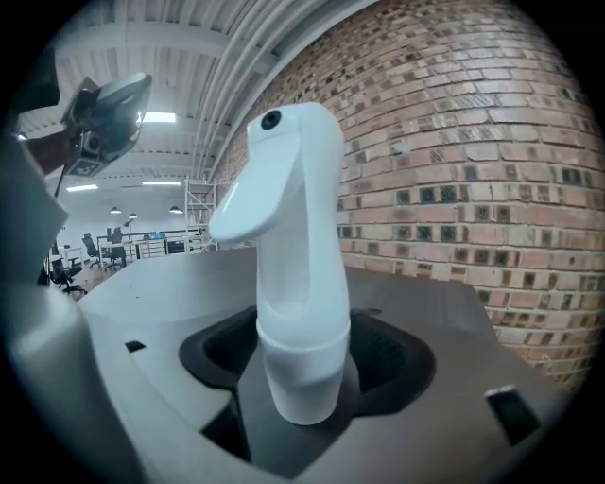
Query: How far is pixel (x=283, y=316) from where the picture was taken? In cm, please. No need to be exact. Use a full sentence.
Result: From where the picture was taken, pixel (x=283, y=316) is about 6 cm away.
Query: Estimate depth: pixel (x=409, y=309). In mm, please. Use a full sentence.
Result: Looking through the camera, pixel (x=409, y=309) is about 214 mm away.
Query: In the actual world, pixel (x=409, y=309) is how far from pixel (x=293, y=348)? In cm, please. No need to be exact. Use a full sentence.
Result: Between pixel (x=409, y=309) and pixel (x=293, y=348), the distance is 26 cm.
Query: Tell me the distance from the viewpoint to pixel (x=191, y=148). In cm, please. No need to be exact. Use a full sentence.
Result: The camera sees pixel (x=191, y=148) at a depth of 266 cm.
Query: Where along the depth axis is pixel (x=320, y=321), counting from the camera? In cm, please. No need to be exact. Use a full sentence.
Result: From the viewpoint of this photo, pixel (x=320, y=321) is 6 cm away.
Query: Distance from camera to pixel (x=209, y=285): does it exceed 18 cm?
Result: yes
